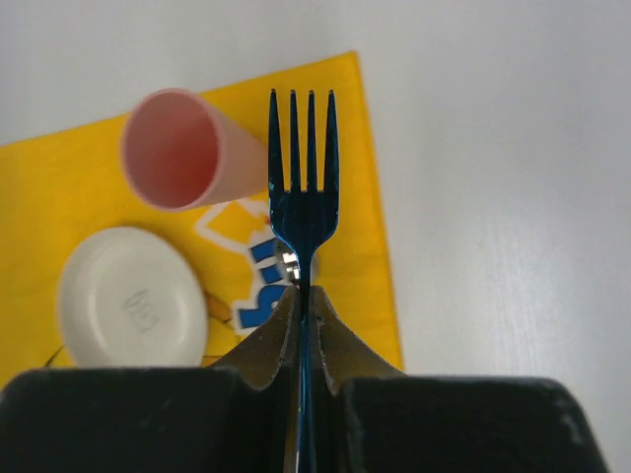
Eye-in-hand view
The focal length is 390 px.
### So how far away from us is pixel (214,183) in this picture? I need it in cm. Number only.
27.0

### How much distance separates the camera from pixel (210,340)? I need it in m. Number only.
0.423

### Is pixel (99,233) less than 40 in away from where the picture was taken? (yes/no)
yes

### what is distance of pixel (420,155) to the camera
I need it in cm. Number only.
35.2

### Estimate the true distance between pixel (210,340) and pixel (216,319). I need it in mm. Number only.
25

